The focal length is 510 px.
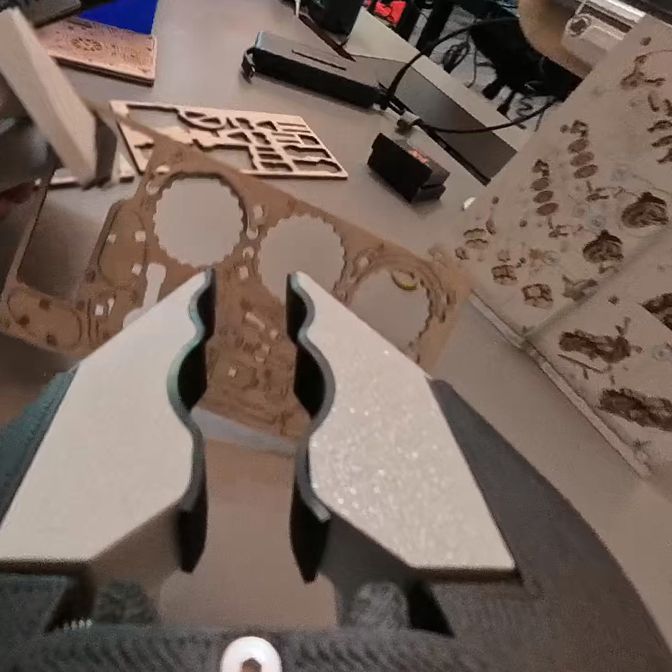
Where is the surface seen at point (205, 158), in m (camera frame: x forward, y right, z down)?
(0.170, -0.048, -0.063)

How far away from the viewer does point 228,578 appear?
0.172 meters

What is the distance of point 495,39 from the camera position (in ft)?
6.552

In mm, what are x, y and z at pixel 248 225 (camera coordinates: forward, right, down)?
(178, -34, -40)

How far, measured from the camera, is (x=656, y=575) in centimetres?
25.4

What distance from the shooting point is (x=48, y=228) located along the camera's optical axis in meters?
0.242

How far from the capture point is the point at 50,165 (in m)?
0.165

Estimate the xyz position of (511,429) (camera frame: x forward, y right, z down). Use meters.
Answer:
(0.281, 0.085, 0.047)

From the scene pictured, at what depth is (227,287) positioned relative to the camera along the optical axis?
7.05 inches

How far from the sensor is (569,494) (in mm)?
266

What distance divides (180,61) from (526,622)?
0.498m

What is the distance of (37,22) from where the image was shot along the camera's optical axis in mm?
227

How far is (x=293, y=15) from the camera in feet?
2.135
